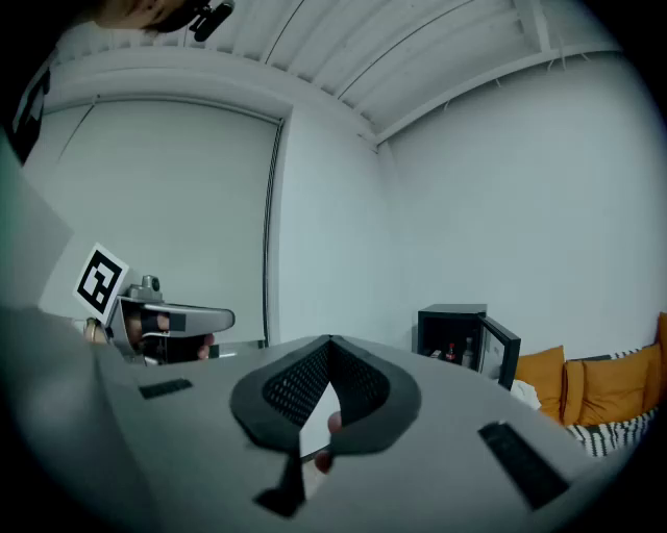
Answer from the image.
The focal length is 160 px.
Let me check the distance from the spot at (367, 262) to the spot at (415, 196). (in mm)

763 millimeters

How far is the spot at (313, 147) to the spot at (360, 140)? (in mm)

724 millimeters

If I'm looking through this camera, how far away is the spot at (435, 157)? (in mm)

1080 millimeters

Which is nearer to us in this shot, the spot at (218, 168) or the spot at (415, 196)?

the spot at (218, 168)

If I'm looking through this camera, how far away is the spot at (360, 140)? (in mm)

1369 millimeters

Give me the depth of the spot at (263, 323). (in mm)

834 millimeters

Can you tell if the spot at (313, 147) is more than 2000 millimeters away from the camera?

no

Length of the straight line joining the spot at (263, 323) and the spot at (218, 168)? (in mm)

993 millimeters

